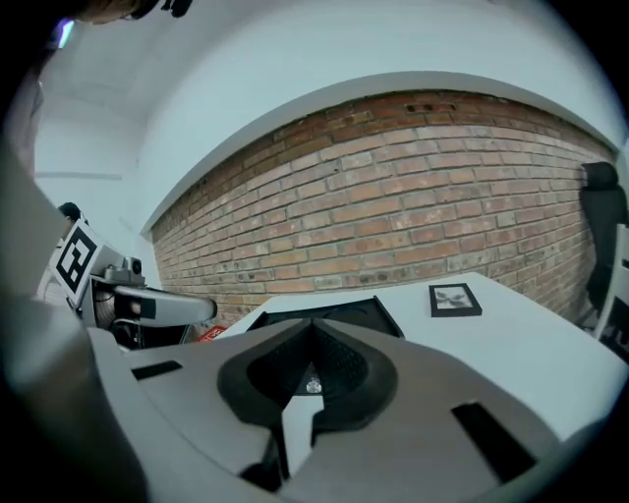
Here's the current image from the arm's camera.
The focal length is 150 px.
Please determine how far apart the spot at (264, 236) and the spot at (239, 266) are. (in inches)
8.8 inches

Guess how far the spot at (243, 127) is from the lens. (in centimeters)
42.3 centimeters

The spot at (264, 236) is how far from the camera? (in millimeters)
607 millimeters

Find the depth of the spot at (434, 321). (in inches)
9.3 inches

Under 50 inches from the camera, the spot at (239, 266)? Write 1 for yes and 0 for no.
1

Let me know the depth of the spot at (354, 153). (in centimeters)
45.6 centimeters

